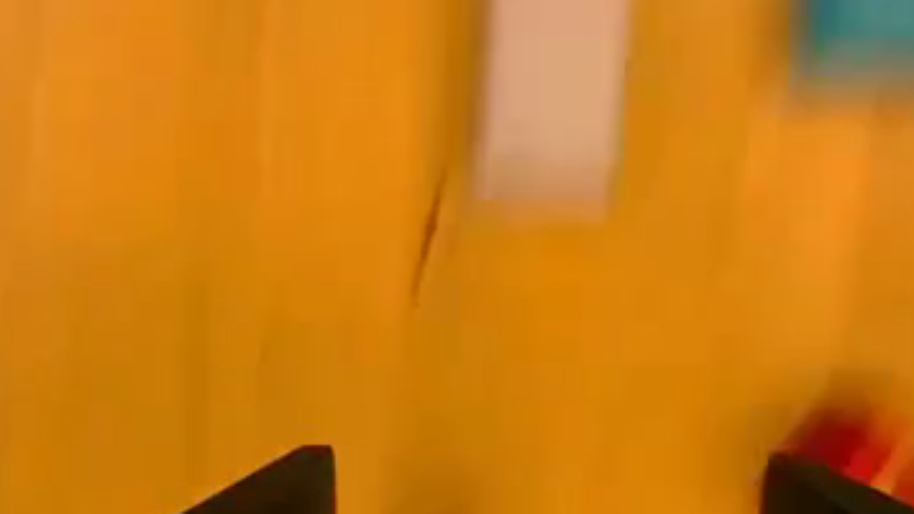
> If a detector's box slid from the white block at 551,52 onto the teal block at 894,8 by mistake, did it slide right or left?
right
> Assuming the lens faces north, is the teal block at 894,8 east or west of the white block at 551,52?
east
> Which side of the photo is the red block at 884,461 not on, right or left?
left
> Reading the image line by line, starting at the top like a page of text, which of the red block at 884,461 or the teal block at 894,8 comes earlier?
the teal block
